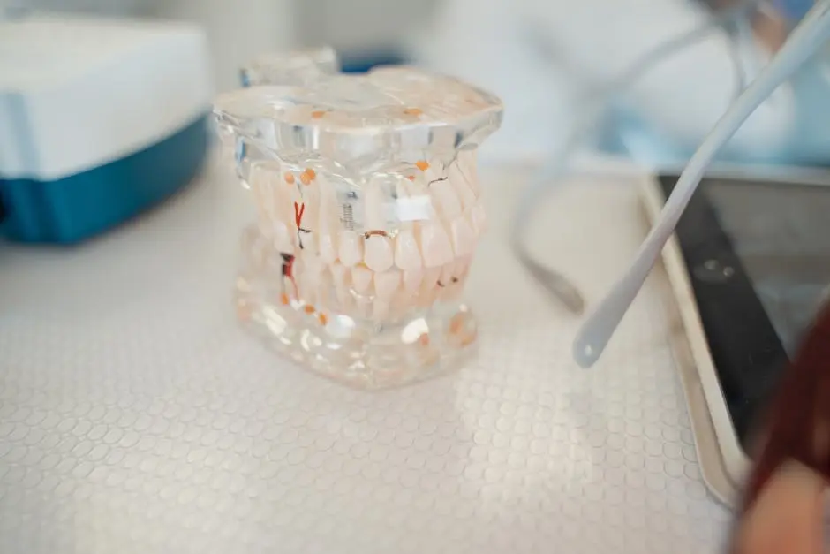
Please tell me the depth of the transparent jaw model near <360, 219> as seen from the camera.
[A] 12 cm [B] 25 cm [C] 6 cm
B

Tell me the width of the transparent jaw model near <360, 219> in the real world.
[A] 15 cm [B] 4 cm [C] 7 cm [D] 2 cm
C

